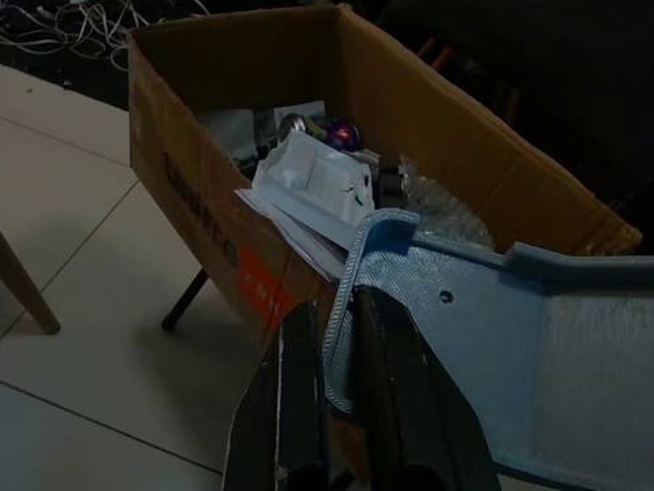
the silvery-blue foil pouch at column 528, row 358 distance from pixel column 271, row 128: 67.9cm
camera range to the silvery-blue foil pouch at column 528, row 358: 12.8cm
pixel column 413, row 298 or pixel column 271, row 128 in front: Pixel column 413, row 298
